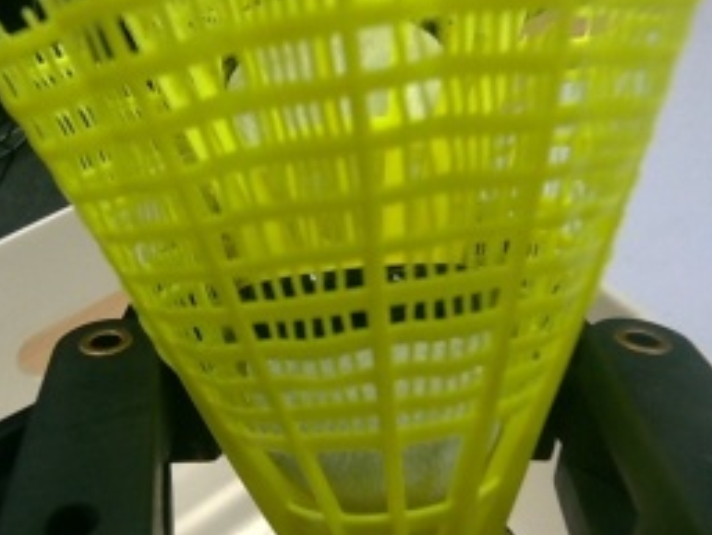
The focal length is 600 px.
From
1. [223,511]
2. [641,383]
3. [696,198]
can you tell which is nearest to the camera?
[641,383]

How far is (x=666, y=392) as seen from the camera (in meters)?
0.07

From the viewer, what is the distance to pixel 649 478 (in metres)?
0.06

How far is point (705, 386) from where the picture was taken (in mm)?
74

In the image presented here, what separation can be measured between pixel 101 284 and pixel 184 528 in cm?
11.8

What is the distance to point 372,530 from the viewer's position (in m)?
0.07

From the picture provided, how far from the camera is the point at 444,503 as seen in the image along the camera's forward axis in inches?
2.82

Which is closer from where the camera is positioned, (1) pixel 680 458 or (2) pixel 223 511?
(1) pixel 680 458

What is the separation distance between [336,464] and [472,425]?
0.052 feet

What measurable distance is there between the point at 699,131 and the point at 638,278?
0.14 meters

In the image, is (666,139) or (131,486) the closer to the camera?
(131,486)

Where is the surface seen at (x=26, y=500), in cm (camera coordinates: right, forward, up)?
(-3.0, 5.2, -2.2)

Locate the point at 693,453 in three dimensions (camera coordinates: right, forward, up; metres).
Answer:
(0.034, 0.064, -0.019)

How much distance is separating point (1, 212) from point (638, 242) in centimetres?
142.2

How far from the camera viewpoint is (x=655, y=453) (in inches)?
2.51

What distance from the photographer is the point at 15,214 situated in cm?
134.8

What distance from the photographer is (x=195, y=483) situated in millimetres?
258
